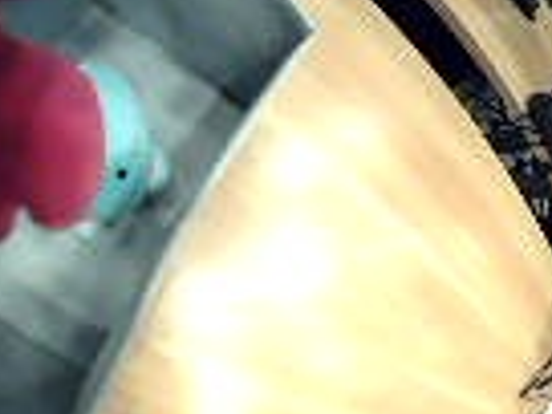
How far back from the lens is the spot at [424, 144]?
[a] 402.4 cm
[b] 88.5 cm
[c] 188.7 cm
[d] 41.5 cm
[d]
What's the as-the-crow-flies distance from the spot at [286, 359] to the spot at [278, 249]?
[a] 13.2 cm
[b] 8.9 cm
[a]
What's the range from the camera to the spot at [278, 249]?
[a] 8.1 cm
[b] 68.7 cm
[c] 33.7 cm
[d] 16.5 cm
[c]
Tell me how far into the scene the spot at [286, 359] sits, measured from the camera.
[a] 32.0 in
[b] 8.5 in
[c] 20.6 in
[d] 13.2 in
[d]
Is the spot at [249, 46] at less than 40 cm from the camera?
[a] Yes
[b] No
[a]
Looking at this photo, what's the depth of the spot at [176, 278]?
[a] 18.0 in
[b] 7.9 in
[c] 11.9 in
[c]
